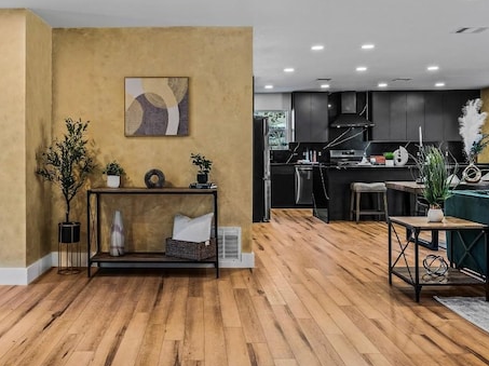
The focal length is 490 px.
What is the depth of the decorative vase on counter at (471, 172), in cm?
573.4
